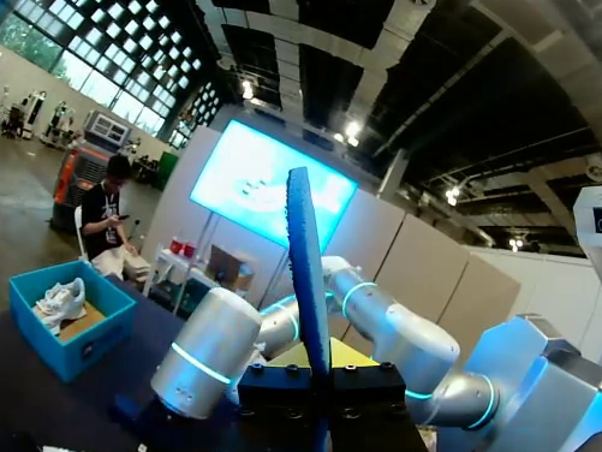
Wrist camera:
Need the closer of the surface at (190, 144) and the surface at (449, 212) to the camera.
the surface at (190, 144)
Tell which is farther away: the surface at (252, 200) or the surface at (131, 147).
the surface at (131, 147)
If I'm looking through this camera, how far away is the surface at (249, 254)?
approx. 2.19m
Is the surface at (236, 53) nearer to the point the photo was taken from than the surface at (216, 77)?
yes
